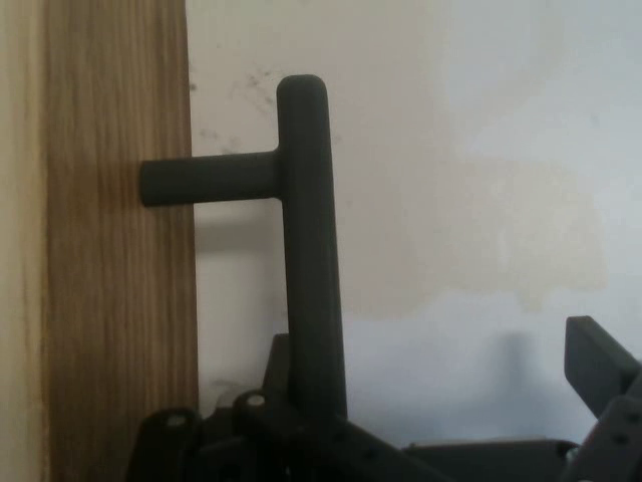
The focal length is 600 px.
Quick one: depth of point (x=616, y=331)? 0.227 m
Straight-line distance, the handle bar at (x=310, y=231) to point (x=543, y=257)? 0.117 m
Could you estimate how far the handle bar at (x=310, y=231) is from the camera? 0.155 m
